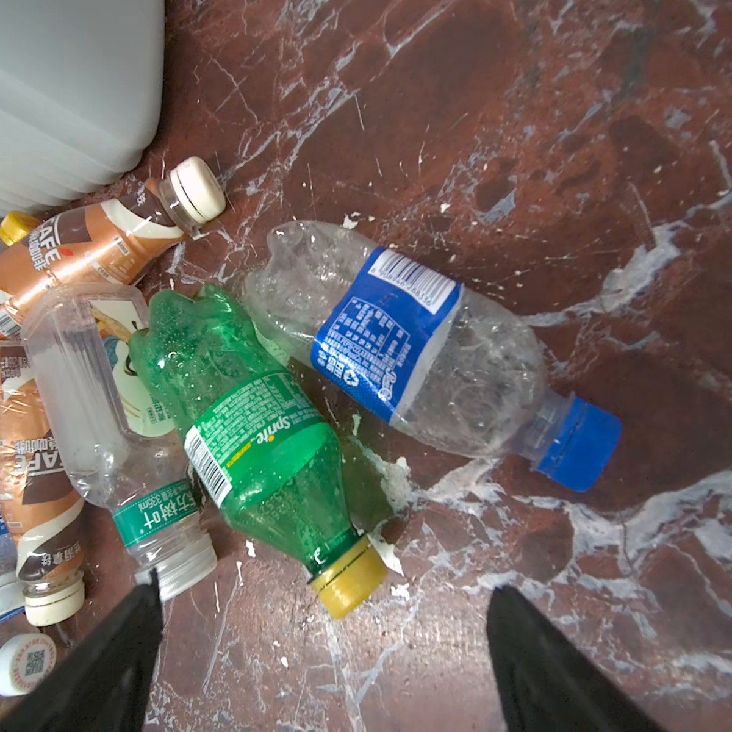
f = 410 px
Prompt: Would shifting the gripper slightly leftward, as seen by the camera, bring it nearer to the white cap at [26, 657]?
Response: yes

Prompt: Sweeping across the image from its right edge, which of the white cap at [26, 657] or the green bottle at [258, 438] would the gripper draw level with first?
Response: the green bottle

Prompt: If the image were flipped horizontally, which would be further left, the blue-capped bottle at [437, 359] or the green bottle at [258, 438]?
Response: the blue-capped bottle

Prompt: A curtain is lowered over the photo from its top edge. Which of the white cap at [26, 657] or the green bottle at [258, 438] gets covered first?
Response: the green bottle

